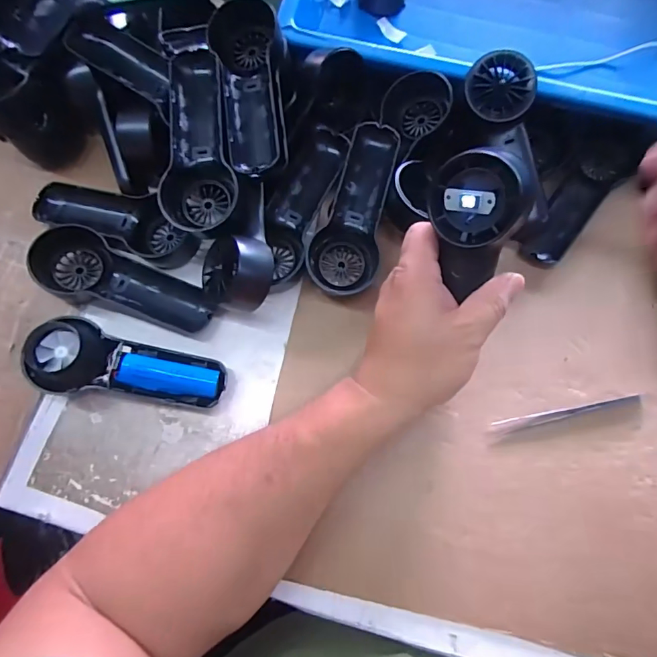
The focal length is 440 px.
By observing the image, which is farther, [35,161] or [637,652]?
[35,161]

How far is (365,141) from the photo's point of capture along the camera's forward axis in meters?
0.386

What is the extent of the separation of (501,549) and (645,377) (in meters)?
0.187

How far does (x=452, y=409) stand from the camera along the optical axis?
359 millimetres

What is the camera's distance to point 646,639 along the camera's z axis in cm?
31.2

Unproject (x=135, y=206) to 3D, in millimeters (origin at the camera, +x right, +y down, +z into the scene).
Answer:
(-173, -110, 393)

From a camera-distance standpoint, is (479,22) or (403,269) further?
(479,22)

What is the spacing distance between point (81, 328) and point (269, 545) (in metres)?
0.217

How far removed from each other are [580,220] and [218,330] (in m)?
0.341

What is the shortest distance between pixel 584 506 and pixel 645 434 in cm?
7.8

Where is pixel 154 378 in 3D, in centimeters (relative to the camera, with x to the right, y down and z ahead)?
(-13.4, 3.9, 33.9)

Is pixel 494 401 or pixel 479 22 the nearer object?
pixel 494 401

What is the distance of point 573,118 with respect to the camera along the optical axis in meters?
0.399

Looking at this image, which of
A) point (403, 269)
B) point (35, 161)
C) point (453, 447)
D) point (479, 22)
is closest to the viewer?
point (403, 269)

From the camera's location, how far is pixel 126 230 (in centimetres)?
39.1

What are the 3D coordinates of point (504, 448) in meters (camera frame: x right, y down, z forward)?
(0.140, 0.096, 0.350)

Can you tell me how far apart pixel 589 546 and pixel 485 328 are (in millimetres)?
195

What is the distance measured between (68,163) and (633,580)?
59.7cm

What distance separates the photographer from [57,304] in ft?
1.271

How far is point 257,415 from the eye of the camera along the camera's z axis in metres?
0.362

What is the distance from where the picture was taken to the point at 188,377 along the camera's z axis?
344mm

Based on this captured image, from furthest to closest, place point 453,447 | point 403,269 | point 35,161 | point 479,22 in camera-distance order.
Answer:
point 479,22 → point 35,161 → point 453,447 → point 403,269

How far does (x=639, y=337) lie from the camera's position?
37.3cm
